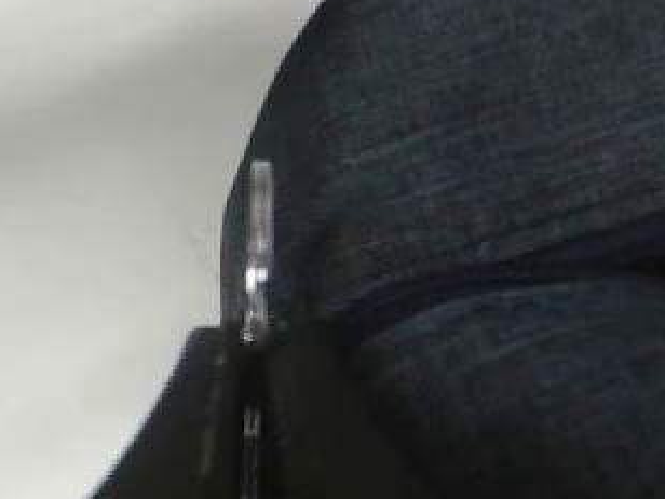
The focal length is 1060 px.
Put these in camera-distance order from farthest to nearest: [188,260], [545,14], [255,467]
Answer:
[188,260], [545,14], [255,467]

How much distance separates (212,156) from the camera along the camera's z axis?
362 millimetres

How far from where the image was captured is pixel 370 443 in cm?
9.2

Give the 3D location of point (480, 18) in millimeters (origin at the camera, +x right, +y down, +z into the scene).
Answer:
(21, -34, 154)

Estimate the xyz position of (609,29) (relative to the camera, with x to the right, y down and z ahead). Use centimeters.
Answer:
(3.9, -3.1, 14.9)

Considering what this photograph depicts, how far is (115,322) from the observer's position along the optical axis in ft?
1.064

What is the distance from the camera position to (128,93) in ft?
1.247

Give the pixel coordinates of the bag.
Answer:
[646, 122]

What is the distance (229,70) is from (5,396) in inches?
5.75

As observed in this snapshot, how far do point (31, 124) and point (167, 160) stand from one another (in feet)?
0.176

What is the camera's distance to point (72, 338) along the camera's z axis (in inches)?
12.63

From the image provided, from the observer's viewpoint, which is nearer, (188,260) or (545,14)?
(545,14)

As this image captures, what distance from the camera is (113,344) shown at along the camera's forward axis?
12.60 inches

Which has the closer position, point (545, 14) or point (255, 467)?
point (255, 467)

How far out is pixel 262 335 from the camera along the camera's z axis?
113 millimetres

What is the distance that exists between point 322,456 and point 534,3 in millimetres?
87

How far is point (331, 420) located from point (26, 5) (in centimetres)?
35.4

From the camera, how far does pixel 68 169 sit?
359mm
